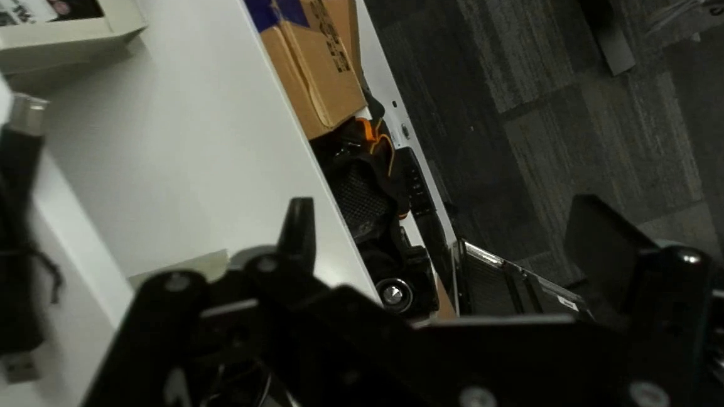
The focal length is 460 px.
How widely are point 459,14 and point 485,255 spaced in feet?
3.101

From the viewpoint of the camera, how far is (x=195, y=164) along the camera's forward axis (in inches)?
22.12

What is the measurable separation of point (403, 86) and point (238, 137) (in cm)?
147.7

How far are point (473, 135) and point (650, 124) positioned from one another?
2.340 ft

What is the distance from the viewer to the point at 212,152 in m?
0.553

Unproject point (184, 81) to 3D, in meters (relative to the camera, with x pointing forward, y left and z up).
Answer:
(0.535, 0.204, 0.140)

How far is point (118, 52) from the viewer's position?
536mm

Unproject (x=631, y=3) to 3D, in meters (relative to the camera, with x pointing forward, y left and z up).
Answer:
(1.747, -1.042, 0.774)

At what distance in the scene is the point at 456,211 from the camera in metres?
2.049

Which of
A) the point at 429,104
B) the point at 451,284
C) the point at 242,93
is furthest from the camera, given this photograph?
the point at 429,104

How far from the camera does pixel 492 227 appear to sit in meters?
2.050

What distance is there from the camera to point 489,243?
2073 millimetres

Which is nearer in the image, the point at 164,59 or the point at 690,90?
the point at 164,59

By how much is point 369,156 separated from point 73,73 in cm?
41.1

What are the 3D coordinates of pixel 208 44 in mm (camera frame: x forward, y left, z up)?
(517, 171, 177)

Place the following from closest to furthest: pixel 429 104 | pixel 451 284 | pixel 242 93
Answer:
pixel 242 93 → pixel 451 284 → pixel 429 104

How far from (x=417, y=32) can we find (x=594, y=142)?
0.863 meters

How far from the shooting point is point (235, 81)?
1.721ft

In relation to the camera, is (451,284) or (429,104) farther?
(429,104)

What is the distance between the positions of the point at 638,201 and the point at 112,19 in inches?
81.09

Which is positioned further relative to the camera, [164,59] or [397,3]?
[397,3]

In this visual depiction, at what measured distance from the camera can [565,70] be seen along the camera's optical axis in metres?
1.811

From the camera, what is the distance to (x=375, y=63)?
161.1 centimetres
